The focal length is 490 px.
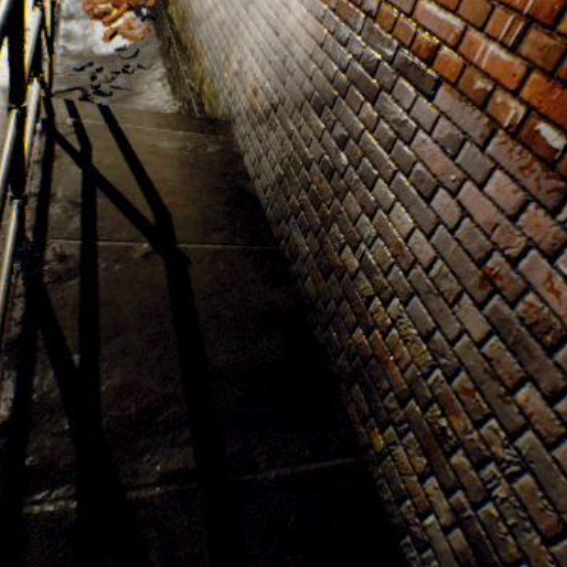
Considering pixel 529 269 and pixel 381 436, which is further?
pixel 381 436

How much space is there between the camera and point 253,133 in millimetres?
3294

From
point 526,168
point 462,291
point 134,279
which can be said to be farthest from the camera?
point 134,279

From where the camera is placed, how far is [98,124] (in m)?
3.25

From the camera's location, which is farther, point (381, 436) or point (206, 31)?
point (206, 31)

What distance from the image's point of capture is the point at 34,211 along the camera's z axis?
250 cm

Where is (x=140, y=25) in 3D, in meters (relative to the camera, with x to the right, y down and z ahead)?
(-2.01, -3.66, 6.34)

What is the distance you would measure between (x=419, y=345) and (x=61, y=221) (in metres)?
1.88

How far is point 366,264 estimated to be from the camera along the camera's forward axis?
2.09 m

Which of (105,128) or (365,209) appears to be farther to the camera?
(105,128)

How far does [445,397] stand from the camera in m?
1.71

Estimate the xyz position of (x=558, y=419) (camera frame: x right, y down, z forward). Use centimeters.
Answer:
(69, 33, 134)

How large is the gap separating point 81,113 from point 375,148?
2328 millimetres

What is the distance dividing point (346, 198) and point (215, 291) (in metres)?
0.83

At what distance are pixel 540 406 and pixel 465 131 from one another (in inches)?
32.4

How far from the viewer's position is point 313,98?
8.14ft

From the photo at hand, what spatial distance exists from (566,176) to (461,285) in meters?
0.48

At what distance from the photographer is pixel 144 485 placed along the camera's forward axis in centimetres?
180

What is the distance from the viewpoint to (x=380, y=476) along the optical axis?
2.06m

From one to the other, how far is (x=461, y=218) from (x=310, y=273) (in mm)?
1080

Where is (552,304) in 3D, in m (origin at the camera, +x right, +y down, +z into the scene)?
(0.69, 0.04, 1.32)

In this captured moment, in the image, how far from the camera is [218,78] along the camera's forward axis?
407cm

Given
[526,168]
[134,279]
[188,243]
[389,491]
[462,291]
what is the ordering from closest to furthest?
[526,168], [462,291], [389,491], [134,279], [188,243]
